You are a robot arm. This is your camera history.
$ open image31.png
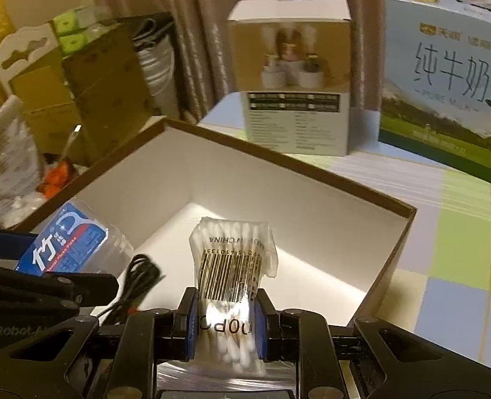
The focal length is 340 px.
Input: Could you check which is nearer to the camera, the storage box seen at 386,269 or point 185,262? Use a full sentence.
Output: Between the storage box seen at 386,269 and point 185,262, the lens is nearest to the storage box seen at 386,269.
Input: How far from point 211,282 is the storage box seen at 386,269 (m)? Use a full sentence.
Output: From the storage box seen at 386,269 to point 211,282 it is 0.101 metres.
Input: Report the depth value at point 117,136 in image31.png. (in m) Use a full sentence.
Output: Looking through the camera, point 117,136 in image31.png is about 1.089 metres away.
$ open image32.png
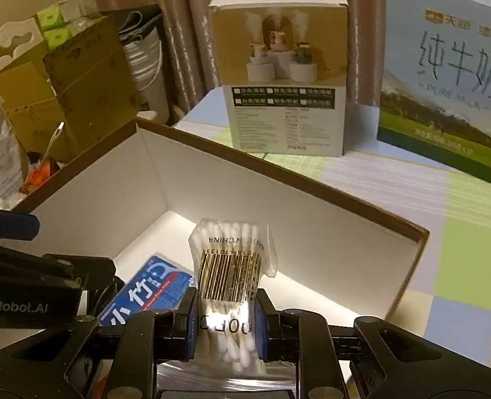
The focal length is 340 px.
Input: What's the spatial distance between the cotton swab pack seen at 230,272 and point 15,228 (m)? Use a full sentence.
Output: Point 15,228 lies at a distance from the cotton swab pack seen at 230,272 of about 0.155 metres.
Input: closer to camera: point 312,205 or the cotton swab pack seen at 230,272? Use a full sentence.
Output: Point 312,205 and the cotton swab pack seen at 230,272 differ in depth, and the closer of them is the cotton swab pack seen at 230,272.
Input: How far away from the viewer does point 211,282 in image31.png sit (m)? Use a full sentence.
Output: The estimated depth of point 211,282 in image31.png from the camera is 0.130 metres.
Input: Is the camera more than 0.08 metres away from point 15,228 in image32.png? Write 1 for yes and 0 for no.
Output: 1
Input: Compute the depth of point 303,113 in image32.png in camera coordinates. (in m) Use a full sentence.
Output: The distance from the camera to point 303,113 in image32.png is 0.357 metres.
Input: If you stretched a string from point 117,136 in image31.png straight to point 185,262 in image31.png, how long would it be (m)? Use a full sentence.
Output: A string stretched from point 117,136 in image31.png to point 185,262 in image31.png would measure 0.883 metres.
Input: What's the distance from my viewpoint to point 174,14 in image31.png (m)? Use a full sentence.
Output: Along the camera's viewing axis, point 174,14 in image31.png is 1.284 metres out.
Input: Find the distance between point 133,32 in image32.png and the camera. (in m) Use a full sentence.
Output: The camera is separated from point 133,32 in image32.png by 1.097 metres.
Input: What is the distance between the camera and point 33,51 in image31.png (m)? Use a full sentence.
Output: The range from the camera to point 33,51 in image31.png is 1.049 metres.
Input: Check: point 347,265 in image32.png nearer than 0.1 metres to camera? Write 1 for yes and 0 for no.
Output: 0
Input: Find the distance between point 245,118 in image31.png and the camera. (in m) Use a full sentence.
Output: Seen from the camera, point 245,118 in image31.png lies at a depth of 0.423 metres.
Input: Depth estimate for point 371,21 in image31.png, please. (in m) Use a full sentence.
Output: The camera is separated from point 371,21 in image31.png by 1.063 metres.
